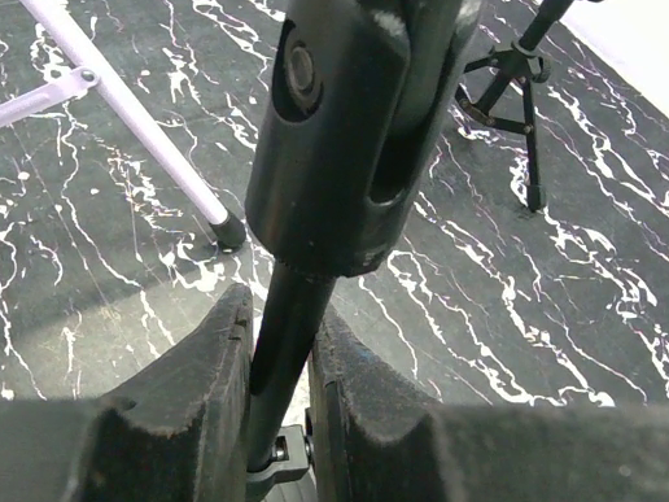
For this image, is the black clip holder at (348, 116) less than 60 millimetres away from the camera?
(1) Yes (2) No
(2) No
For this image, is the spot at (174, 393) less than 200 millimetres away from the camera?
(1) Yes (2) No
(1) Yes
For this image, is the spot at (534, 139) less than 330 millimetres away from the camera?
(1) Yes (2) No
(2) No
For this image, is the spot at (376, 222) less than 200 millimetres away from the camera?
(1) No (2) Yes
(2) Yes
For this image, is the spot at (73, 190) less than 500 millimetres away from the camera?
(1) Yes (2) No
(1) Yes
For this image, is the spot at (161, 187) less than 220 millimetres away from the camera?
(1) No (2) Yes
(1) No
